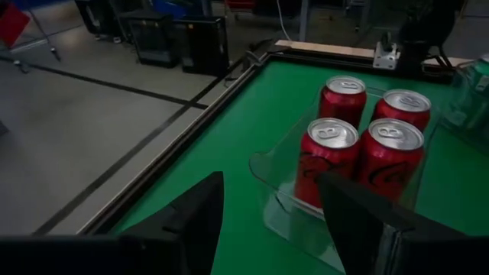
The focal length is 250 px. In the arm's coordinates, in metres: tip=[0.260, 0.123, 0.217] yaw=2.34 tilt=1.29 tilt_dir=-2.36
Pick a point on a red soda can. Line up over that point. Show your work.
Red soda can: pixel (393, 140)
Going straight down, the gripper lands: below the picture
Error right in the picture: about 0.142 m
Error up in the picture: about 0.134 m
Picture right, in the arm's axes = (cos(yaw), sin(yaw)) = (cos(2.34), sin(2.34)) = (-0.696, 0.718)
Picture up, in the arm's axes = (-sin(yaw), cos(yaw)) = (-0.718, -0.696)
Move = error right * picture right + error up * picture up = 0.142 * (-0.696, 0.718) + 0.134 * (-0.718, -0.696) = (-0.195, 0.009) m
New position = tip + move = (0.260, 0.123) + (-0.195, 0.009) = (0.065, 0.132) m
Length of the move = sqrt((-0.195)^2 + 0.009^2) = 0.195 m
Already lined up (within 0.02 m)? 0.195 >= 0.02, so no
